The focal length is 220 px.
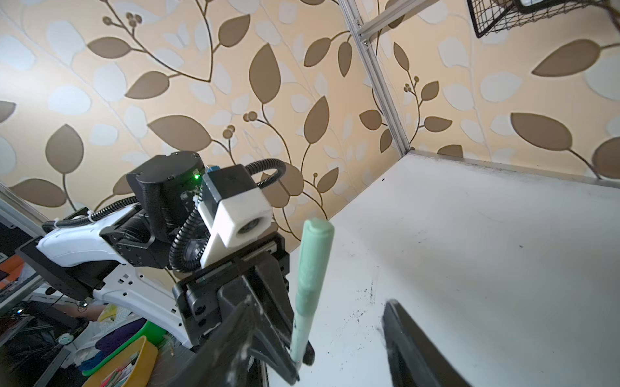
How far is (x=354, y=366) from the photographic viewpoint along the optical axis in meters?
0.393

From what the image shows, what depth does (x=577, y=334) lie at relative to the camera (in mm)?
269

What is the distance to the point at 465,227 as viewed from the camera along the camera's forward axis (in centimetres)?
46.3

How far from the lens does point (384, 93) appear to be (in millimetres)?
765

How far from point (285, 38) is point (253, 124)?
0.261m

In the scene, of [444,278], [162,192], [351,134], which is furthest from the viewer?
[351,134]

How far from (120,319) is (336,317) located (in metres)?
0.792

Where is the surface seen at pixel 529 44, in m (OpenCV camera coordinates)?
(0.393, -0.251, 0.370)

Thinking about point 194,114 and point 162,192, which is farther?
point 194,114

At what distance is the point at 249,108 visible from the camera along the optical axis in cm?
67.4

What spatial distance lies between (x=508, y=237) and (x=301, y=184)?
1.880ft

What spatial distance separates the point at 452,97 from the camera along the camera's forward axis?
1.845ft

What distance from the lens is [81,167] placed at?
594 mm

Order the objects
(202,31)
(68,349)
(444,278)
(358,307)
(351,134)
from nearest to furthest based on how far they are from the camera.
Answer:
1. (444,278)
2. (358,307)
3. (202,31)
4. (351,134)
5. (68,349)

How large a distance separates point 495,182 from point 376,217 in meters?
0.297

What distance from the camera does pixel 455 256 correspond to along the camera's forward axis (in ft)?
1.409

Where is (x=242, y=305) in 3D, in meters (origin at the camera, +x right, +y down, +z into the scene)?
(-0.028, 0.043, 0.092)

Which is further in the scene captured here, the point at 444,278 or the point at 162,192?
the point at 444,278

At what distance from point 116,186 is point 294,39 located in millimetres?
647

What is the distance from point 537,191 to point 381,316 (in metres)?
0.400

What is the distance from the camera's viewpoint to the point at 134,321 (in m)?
0.757

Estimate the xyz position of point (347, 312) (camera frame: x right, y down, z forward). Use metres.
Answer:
(0.082, 0.241, 0.474)

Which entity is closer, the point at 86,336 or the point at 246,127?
the point at 246,127
